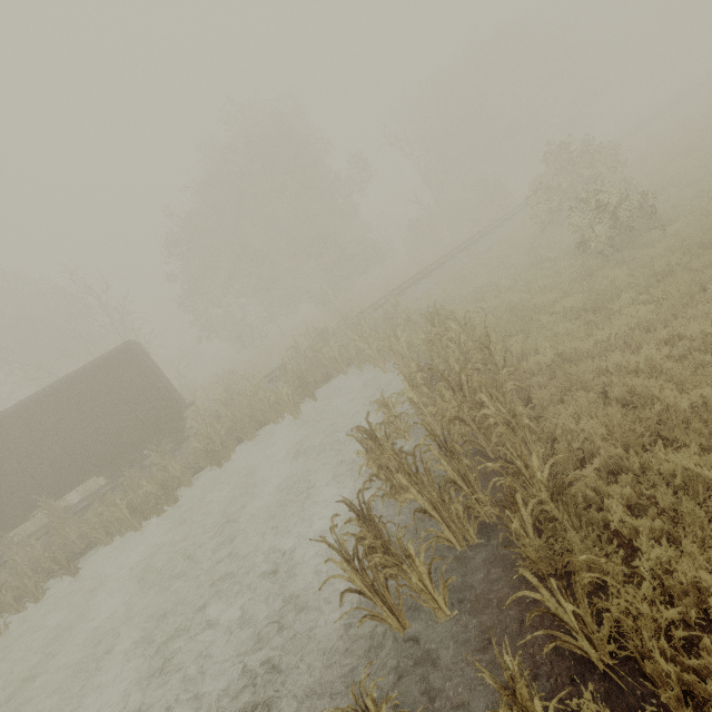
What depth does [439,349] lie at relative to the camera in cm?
976

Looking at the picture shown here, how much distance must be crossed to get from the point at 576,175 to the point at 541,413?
14.1 meters

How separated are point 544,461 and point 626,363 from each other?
2.26 meters

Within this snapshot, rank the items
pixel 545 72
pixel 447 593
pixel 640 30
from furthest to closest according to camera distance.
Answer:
pixel 640 30 → pixel 545 72 → pixel 447 593

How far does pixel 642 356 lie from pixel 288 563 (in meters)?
7.35

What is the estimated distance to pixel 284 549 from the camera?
7473 millimetres

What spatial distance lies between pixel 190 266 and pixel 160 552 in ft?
69.4

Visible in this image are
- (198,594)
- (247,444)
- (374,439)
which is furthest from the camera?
(247,444)

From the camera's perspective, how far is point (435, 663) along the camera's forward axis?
4.14 m

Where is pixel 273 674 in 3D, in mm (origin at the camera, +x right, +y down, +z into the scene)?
(-1199, 4609, 5148)

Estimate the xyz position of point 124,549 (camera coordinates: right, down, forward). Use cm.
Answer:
(-776, 646, 1191)

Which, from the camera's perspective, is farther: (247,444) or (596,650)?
(247,444)

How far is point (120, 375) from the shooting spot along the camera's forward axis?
14242 millimetres

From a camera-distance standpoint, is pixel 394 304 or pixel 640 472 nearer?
pixel 640 472

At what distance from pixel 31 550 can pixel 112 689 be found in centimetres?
869

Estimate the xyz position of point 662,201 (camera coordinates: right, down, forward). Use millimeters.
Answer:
(10560, -5309, 12266)

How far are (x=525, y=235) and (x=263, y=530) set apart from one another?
18.8 meters

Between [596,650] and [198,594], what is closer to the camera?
[596,650]

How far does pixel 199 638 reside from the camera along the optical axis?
6.59 m
